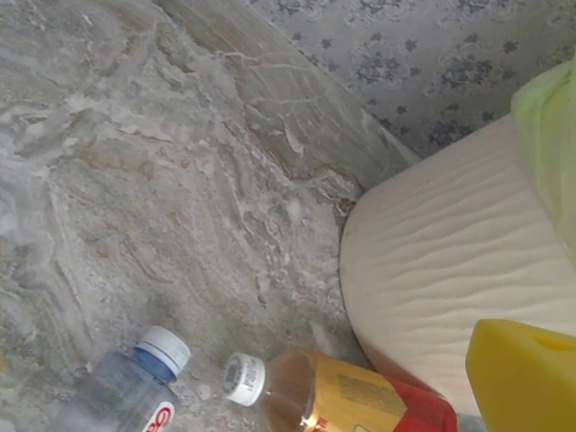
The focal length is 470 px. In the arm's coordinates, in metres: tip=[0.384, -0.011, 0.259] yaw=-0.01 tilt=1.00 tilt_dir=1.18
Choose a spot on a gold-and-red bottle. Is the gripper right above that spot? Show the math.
Gold-and-red bottle: at (322, 406)
Going straight down, the gripper lands at: (31, 379)
Gap right in the image ~ 0.168 m
Gap up in the image ~ -0.014 m
Image right, in the arm's axes = (cos(yaw), sin(yaw)) = (cos(-0.01), sin(-0.01)) = (1.000, -0.010)
Image up, in the arm's axes = (-sin(yaw), cos(yaw)) = (0.010, 1.000)
Move = gap right * image right + gap up * image up = 0.168 * (1.000, -0.010) + (-0.014) * (0.010, 1.000) = (0.168, -0.016) m
Target = tip + move = (0.384, -0.011) + (0.168, -0.016) = (0.552, -0.027) m
Length of the move = sqrt(0.168**2 + (-0.016)**2) = 0.169 m
Lined up (within 0.02 m)? 0.169 >= 0.02, so no
